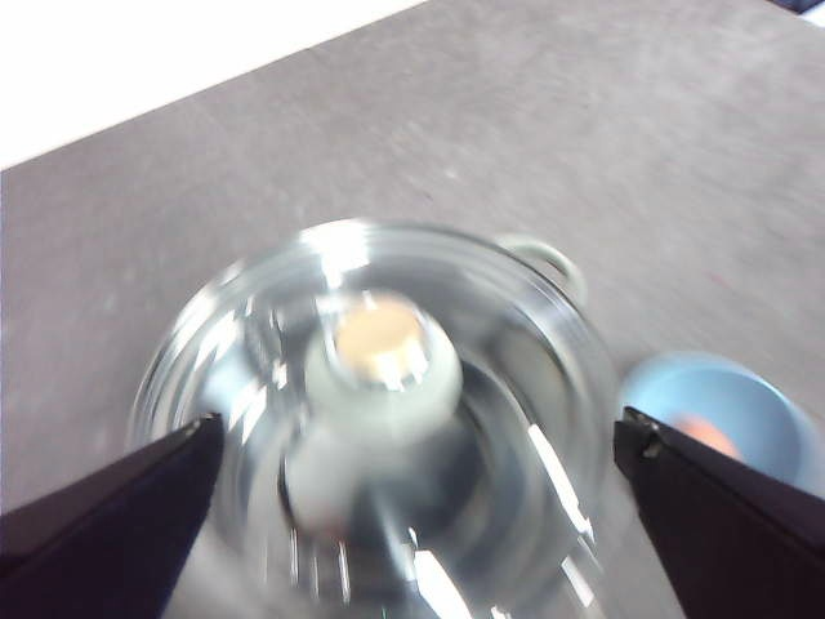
How far across, left or right, is the lid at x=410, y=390 from the jaws?
Answer: 0.005 m left
What's the along-axis gap between the gripper tips and the lid?
(A) 0.117 m (B) 0.205 m
Answer: (A) 0.117 m
